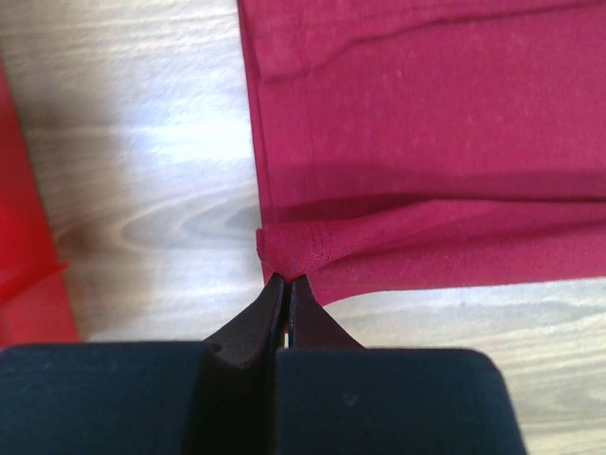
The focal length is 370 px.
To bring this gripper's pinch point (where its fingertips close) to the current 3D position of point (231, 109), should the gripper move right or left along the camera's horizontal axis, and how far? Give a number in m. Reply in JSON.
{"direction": "left", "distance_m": 0.030}

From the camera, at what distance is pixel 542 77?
0.600ft

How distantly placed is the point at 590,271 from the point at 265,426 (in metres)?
0.221

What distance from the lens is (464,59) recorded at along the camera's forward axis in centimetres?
17.9

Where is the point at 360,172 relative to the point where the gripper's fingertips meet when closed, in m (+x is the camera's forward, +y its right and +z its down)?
(0.043, 0.035, -0.049)

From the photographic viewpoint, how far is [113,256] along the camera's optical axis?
7.98 inches

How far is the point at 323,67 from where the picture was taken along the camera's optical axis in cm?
17.8

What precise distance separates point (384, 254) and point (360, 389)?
0.546 feet

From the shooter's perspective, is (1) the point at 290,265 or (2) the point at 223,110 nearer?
(1) the point at 290,265

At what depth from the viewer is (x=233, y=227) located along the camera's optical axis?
20.1 cm

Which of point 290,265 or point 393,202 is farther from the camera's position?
point 393,202

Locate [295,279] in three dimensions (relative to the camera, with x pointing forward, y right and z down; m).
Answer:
(0.132, -0.003, 0.017)

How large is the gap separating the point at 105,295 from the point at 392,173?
17.3 centimetres

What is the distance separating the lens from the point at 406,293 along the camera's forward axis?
217 mm

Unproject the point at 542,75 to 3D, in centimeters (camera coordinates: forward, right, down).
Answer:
(18.2, 11.8, -7.8)

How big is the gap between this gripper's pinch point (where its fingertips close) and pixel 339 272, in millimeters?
46

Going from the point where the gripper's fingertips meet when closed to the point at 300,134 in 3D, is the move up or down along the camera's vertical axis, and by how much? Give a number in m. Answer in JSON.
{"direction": "up", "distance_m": 0.068}

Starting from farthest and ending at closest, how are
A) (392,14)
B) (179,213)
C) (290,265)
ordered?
1. (179,213)
2. (392,14)
3. (290,265)

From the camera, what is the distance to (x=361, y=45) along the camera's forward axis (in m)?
0.176

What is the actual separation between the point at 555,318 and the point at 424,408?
0.812 feet

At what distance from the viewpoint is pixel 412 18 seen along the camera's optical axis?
173 mm

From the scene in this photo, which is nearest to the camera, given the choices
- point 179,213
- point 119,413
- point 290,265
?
point 119,413

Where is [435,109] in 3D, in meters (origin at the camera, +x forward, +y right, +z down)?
(0.185, 0.065, -0.061)

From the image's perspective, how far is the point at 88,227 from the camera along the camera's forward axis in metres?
0.197

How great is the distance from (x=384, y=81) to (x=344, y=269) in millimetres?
95

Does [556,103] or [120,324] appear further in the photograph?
[120,324]

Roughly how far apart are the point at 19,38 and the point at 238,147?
0.111 meters
